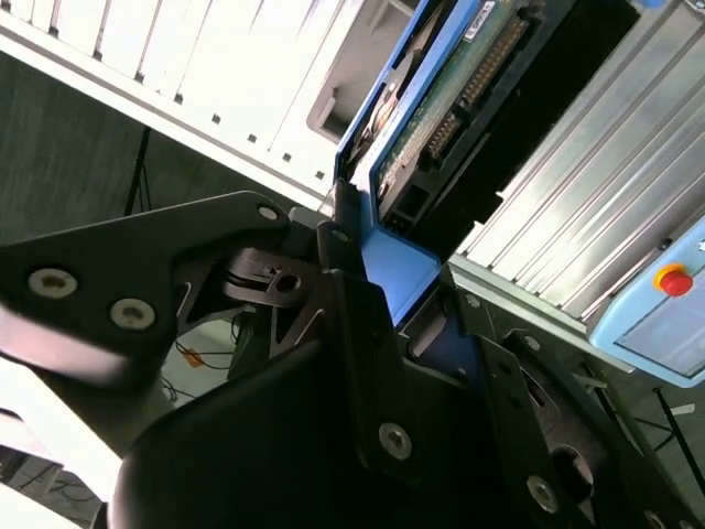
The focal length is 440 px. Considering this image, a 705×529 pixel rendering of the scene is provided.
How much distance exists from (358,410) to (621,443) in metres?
0.069

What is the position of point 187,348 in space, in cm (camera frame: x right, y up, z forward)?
(-56.0, -29.8, 148.7)

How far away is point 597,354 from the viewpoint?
613 mm

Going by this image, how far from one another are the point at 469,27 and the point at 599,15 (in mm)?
42

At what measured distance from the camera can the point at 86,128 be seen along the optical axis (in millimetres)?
1198

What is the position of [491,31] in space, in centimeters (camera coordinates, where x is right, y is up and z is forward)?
(3.6, 6.0, 11.2)

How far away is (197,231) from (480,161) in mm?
76

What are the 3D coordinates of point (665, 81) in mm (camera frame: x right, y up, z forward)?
(306, 176, 419)

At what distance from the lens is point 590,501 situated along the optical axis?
0.091 m

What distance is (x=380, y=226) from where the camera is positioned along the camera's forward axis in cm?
12.9

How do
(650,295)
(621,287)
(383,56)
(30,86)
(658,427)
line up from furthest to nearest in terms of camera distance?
(658,427)
(30,86)
(621,287)
(650,295)
(383,56)

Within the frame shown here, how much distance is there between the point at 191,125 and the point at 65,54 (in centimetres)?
12.4

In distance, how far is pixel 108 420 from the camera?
0.064 m

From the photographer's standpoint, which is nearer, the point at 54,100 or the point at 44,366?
the point at 44,366

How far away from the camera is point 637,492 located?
0.285ft

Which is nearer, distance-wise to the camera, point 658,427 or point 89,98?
point 89,98

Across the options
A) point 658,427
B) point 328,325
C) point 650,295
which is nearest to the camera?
point 328,325

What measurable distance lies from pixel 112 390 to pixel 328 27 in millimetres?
403

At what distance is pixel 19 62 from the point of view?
3.651 ft

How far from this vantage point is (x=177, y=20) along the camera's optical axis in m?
0.391

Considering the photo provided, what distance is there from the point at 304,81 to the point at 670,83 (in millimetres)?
356

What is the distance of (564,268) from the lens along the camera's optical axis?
21.18 inches

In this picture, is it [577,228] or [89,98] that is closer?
[577,228]
